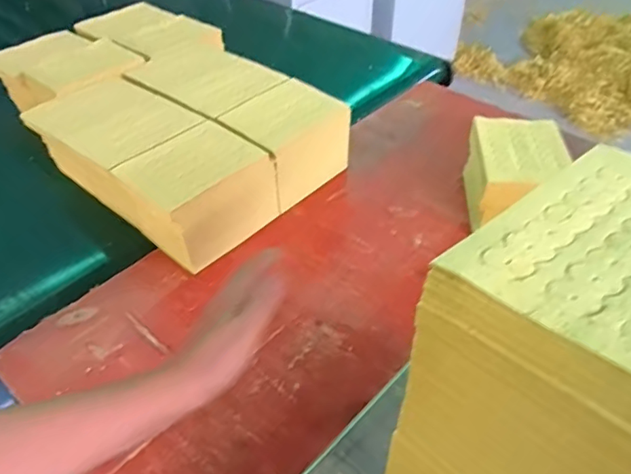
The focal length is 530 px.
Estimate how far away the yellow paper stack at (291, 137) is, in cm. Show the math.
Edges: (217, 119), (346, 165)
Actual size ~ 21.3 cm
Size in the image = sqrt((346 - 217)**2 + (165 - 119)**2) = 137 px
Depth = focal length * actual size / size in the image = 530 * 21.3 / 137 = 82.4 cm
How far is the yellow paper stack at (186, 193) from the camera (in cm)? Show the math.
Edges: (135, 225), (269, 157)
Actual size ~ 20.6 cm
Size in the image = sqrt((269 - 135)**2 + (225 - 157)**2) = 150 px
Depth = focal length * actual size / size in the image = 530 * 20.6 / 150 = 72.8 cm
